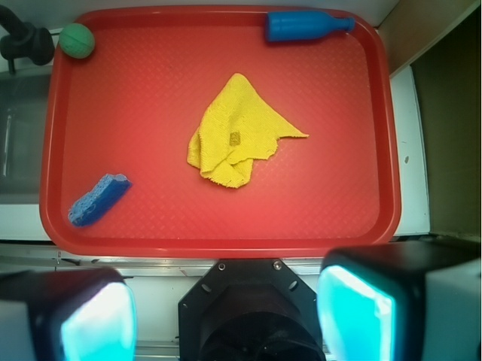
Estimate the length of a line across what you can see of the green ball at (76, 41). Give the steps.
Actual span: about 4.4 cm
Endpoints: (63, 28), (90, 54)
Span in pixels = sqrt((90 - 63)^2 + (54 - 28)^2) = 37 px
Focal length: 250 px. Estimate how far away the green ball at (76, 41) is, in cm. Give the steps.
Distance = focal length * actual span / span in pixels = 250 * 4.4 / 37 = 29.7 cm
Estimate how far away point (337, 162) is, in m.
0.31
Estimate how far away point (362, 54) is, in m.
0.32
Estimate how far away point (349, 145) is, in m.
0.31
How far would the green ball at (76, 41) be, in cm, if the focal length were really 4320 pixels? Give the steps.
Distance = focal length * actual span / span in pixels = 4320 * 4.4 / 37 = 513.7 cm
